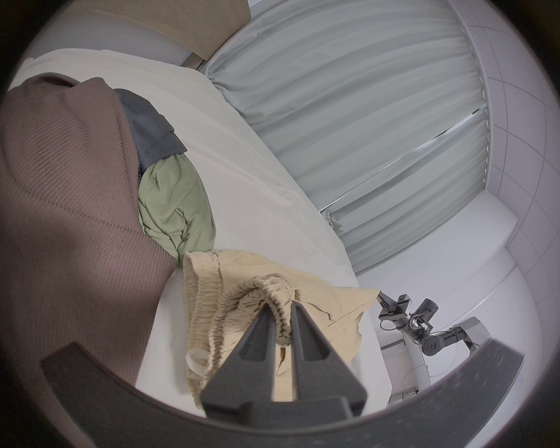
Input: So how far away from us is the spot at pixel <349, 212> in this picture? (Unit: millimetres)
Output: 1367 mm
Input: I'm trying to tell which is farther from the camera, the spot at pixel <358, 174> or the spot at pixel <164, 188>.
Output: the spot at pixel <358, 174>
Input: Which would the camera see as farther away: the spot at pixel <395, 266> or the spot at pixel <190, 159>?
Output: the spot at pixel <395, 266>
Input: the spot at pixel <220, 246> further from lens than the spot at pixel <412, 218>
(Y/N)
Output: N
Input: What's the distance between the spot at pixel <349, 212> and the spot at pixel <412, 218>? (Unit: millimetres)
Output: 867 mm
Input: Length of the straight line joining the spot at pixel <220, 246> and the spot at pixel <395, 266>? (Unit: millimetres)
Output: 2308 mm
